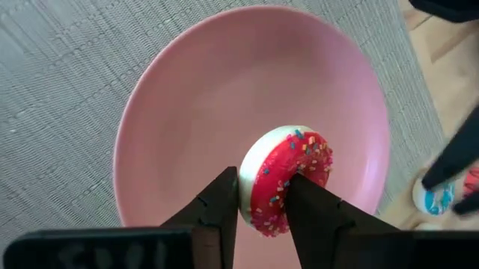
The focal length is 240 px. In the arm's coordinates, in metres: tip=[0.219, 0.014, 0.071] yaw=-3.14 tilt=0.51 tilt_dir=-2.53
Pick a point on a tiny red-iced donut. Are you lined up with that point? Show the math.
Tiny red-iced donut: at (271, 173)
Going straight down, the gripper lands at: (213, 157)
Error right in the picture ~ -0.009 m, ignoring height (the point only appears right of the landing spot because of the viewpoint)
Error up in the picture ~ 0.007 m, ignoring height (the point only appears below the landing spot because of the viewpoint)
Picture right, in the arm's axes = (cos(yaw), sin(yaw)) = (cos(-3.14), sin(-3.14)) = (-1.000, -0.002)
Picture up, in the arm's axes = (-sin(yaw), cos(yaw)) = (0.002, -1.000)
Move = error right * picture right + error up * picture up = -0.009 * (-1.000, -0.002) + 0.007 * (0.002, -1.000) = (0.009, -0.007) m
Goal = tip + move = (0.219, 0.014) + (0.009, -0.007) = (0.228, 0.007) m
Length of the move = sqrt(0.009**2 + (-0.007)**2) = 0.011 m
Lined up (within 0.02 m)? 0.011 < 0.02, so yes
